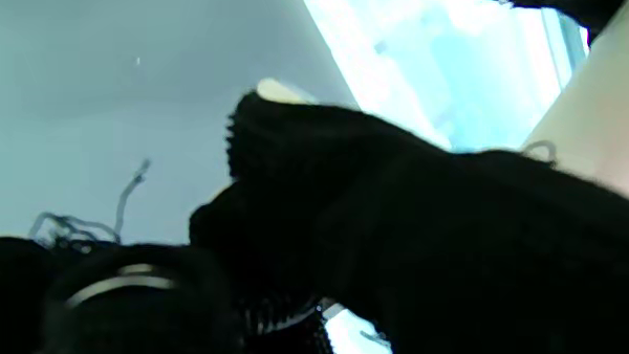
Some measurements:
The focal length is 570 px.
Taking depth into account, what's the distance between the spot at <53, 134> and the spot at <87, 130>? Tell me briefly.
Around 0.010 metres, point to point.
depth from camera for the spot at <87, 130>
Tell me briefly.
Maybe 0.181 metres.
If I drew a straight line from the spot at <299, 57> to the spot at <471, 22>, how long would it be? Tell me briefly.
Approximately 0.726 metres.
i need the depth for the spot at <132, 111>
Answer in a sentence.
It's 0.187 metres away.
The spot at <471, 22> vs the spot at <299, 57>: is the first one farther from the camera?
Yes
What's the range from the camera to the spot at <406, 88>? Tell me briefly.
Roughly 0.773 metres.
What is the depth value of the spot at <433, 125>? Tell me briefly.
Roughly 0.785 metres.
